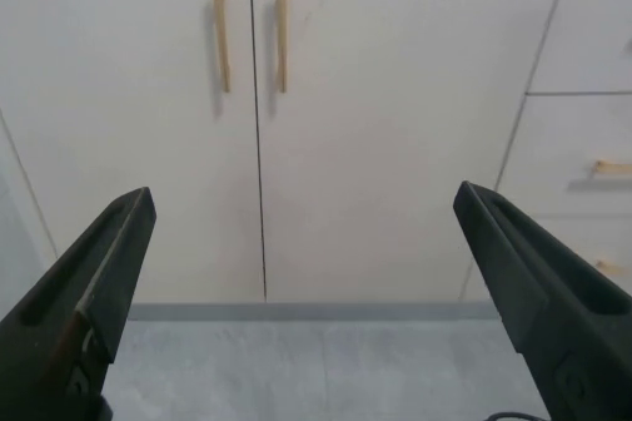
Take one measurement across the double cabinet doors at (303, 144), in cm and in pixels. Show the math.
Physical size ~ 78.3 cm
Edge pixels: (15, 144), (506, 144)
Size in pixels = 506 - 15 = 491 px
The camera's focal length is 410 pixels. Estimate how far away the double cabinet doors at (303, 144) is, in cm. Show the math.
Distance from the camera = focal length * physical size / size in pixels = 410 * 78.3 / 491 = 65.4 cm
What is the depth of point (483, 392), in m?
0.791
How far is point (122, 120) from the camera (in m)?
0.617
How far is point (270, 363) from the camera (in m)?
0.850
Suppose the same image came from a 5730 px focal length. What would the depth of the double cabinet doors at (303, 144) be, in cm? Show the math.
Distance from the camera = focal length * physical size / size in pixels = 5730 * 78.3 / 491 = 913.8 cm
